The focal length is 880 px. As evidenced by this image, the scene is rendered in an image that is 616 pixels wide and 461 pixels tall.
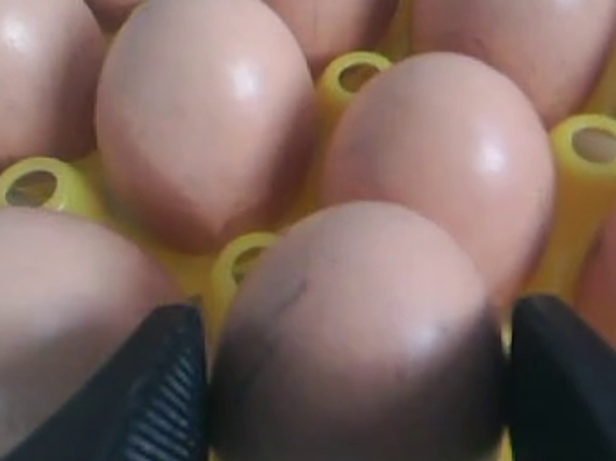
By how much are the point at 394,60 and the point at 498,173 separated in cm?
5.7

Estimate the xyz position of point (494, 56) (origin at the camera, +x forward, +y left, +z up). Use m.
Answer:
(0.163, -0.035, 0.033)

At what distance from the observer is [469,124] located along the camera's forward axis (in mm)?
139

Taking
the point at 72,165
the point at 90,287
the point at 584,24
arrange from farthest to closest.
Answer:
the point at 72,165
the point at 584,24
the point at 90,287

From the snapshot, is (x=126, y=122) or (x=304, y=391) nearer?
(x=304, y=391)

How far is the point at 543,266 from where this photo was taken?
158 millimetres

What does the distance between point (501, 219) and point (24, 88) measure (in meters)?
0.094

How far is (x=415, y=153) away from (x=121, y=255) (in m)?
0.051

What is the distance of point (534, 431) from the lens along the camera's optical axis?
0.109 meters

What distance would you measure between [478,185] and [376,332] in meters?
0.041

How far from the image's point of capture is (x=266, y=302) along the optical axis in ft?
0.370

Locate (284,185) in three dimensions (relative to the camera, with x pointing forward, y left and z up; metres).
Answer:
(0.164, 0.004, 0.008)

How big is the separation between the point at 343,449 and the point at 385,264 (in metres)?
0.022

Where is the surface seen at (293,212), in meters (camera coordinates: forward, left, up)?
(0.170, 0.003, 0.003)

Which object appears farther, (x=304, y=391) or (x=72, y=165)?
(x=72, y=165)

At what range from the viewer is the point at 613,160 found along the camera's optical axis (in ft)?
0.533

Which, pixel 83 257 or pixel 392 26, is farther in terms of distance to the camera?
pixel 392 26

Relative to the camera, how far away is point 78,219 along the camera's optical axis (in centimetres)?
14.9

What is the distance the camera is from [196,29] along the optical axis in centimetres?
15.3

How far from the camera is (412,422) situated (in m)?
0.107

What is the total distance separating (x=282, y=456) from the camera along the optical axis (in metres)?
0.110

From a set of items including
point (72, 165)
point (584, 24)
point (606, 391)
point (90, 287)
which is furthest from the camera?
point (72, 165)
